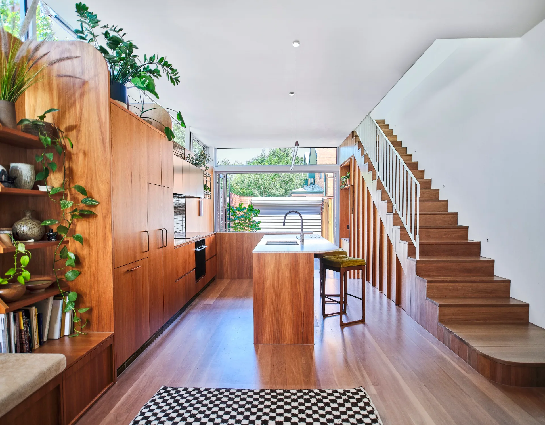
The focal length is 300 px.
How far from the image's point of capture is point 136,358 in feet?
8.48

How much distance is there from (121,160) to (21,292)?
3.55ft

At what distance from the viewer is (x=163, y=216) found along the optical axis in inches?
126

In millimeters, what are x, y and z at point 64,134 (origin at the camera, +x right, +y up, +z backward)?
(-1484, 553, -2154)

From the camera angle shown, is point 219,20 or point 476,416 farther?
point 219,20

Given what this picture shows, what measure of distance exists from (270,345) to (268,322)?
208 millimetres

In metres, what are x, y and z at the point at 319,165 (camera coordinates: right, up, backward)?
(1.12, 1.12, -7.22)

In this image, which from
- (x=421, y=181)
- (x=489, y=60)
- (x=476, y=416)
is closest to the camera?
(x=476, y=416)

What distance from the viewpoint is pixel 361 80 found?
12.1ft

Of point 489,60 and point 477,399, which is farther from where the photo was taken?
point 489,60

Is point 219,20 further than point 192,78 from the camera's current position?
No

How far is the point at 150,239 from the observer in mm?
2846

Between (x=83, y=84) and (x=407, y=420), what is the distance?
3.06 meters

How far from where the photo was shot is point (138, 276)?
8.45 ft

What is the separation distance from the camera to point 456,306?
9.70ft

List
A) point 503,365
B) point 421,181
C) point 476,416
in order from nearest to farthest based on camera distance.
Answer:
point 476,416 → point 503,365 → point 421,181

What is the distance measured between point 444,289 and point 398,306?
980 millimetres

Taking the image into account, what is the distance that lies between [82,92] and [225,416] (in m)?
2.38

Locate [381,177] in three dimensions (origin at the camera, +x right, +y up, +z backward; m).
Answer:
(1.69, 0.54, -4.69)

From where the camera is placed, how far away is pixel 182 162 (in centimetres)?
437

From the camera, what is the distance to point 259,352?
107 inches

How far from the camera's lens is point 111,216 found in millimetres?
2158

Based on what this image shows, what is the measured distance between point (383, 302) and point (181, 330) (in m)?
2.76
